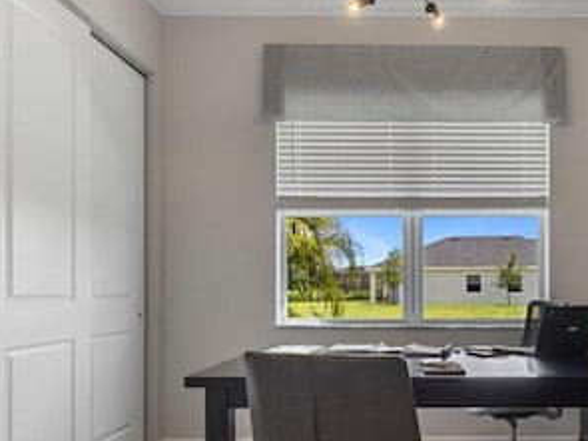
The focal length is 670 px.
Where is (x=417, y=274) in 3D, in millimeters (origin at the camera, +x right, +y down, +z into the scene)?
(791, 342, 4190)

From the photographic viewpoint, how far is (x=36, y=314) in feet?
10.1

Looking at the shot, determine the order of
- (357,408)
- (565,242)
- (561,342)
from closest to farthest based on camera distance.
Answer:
(357,408)
(561,342)
(565,242)

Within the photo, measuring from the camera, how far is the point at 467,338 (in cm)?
402

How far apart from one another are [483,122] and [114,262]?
2.33m

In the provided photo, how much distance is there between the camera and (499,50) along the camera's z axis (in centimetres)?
408

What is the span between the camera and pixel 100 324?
3.72 meters

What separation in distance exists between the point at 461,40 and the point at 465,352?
236 cm

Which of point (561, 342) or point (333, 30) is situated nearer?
point (561, 342)

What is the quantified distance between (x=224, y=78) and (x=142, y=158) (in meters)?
0.71

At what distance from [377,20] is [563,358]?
264 cm

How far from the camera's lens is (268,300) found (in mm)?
4236

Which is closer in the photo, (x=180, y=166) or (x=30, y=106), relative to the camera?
(x=30, y=106)

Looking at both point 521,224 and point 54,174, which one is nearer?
point 54,174

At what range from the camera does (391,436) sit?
1.42 meters

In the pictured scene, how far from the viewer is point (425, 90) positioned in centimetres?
412

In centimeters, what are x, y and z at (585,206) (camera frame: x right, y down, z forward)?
(182, -10, 397)

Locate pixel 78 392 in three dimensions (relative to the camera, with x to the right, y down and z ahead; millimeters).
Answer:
(-1024, 840, 3421)

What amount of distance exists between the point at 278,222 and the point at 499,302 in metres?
1.50

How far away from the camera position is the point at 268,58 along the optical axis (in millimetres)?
4309

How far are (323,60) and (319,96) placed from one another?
22 centimetres

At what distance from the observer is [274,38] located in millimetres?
4357

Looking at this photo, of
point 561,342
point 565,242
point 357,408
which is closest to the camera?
point 357,408
